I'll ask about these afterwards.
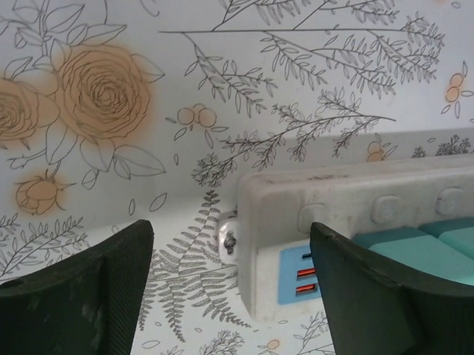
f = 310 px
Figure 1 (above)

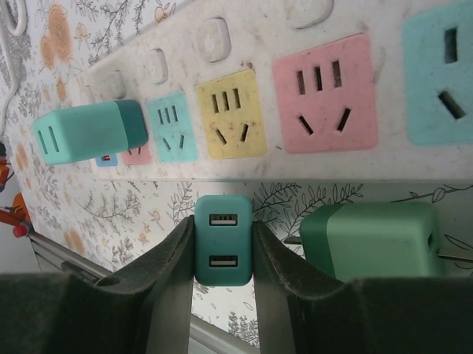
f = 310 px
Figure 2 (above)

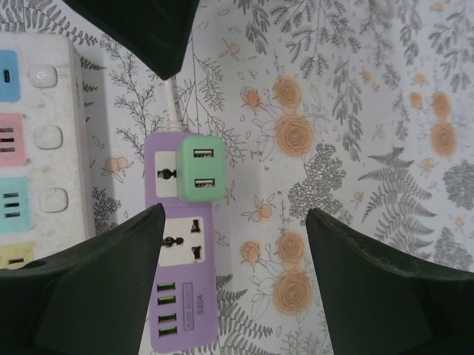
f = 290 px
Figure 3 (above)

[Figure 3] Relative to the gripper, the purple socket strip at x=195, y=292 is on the left.
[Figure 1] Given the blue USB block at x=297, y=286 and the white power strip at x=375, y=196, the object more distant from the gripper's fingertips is the white power strip.
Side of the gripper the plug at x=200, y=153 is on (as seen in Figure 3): left
